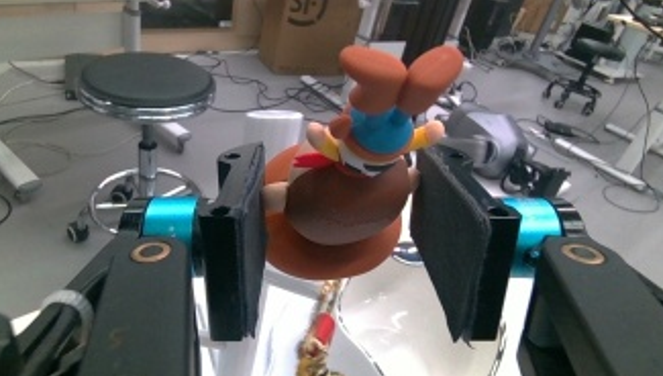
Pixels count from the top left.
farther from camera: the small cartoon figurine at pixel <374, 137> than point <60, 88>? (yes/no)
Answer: no
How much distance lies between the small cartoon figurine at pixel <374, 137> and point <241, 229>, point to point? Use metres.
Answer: about 0.033 metres
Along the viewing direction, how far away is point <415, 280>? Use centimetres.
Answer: about 38.2 centimetres
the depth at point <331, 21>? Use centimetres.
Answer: about 254.1 centimetres
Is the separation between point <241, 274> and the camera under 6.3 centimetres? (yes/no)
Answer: no
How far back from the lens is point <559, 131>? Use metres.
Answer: about 2.832 metres
